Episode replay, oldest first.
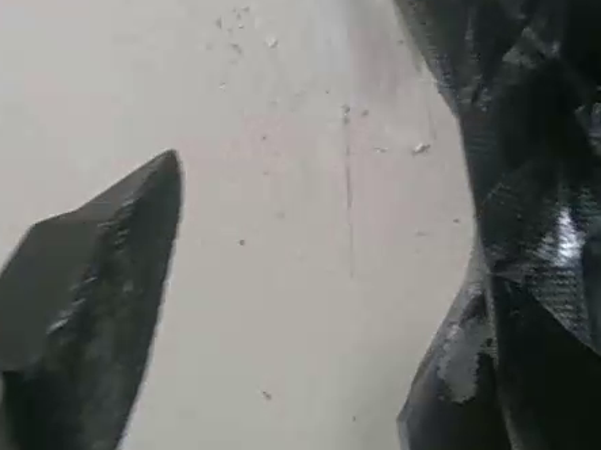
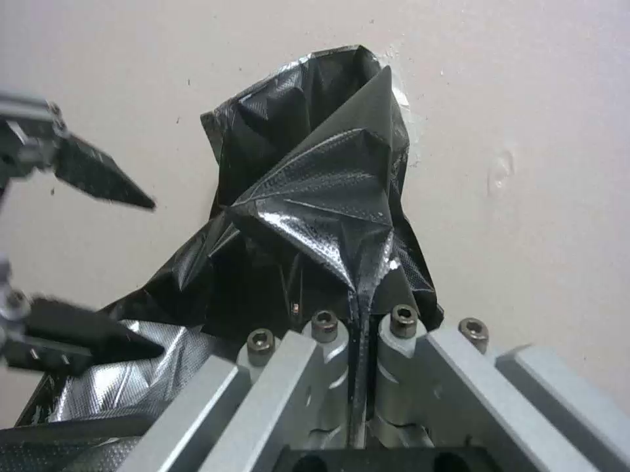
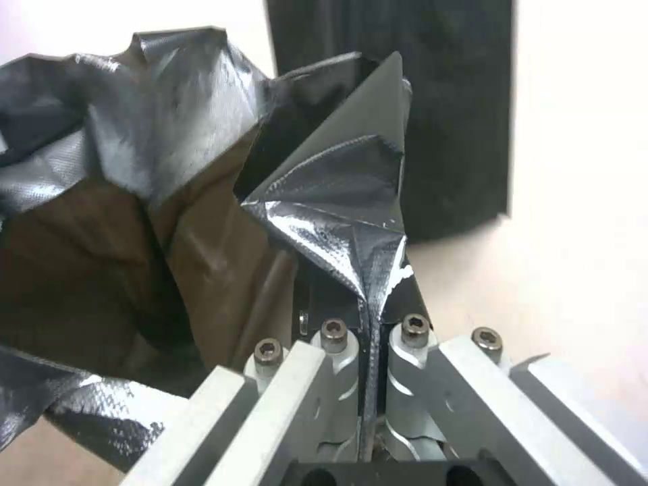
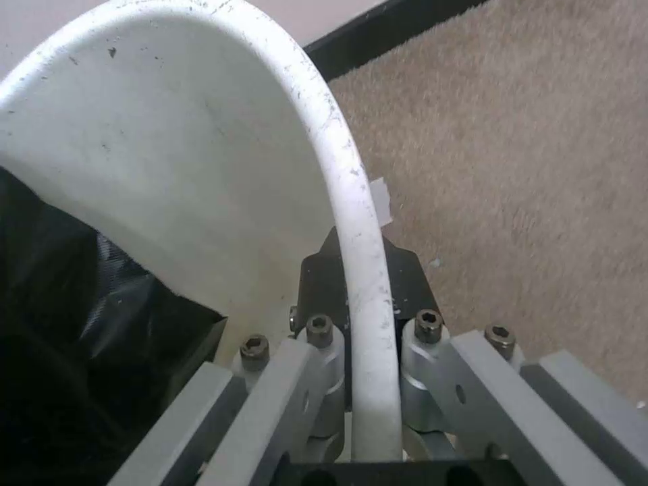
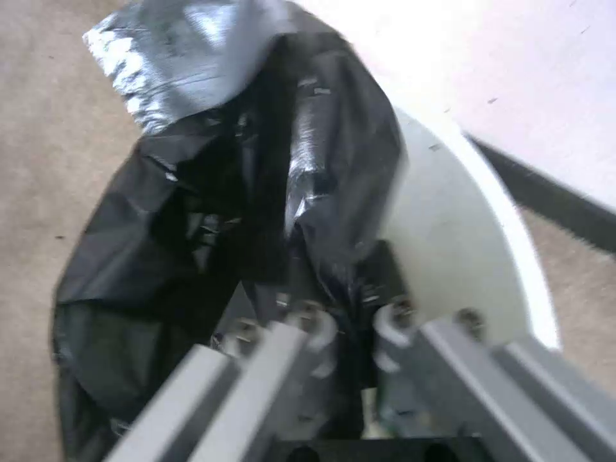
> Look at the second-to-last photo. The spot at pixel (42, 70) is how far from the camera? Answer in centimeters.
15.3 centimetres
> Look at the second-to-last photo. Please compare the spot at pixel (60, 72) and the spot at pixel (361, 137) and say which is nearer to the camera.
the spot at pixel (60, 72)
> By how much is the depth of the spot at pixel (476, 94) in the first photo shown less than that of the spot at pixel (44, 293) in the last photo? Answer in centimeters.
33.5 centimetres
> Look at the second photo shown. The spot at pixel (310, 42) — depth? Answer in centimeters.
37.7 centimetres
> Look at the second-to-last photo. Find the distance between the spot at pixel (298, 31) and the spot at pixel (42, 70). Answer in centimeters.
29.5 centimetres
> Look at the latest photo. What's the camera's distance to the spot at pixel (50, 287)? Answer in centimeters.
44.9 centimetres
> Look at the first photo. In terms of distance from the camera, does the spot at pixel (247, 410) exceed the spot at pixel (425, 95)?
yes
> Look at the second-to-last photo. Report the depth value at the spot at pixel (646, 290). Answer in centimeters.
28.8 centimetres
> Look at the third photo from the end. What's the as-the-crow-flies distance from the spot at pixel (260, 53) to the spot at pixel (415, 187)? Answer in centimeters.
26.1 centimetres
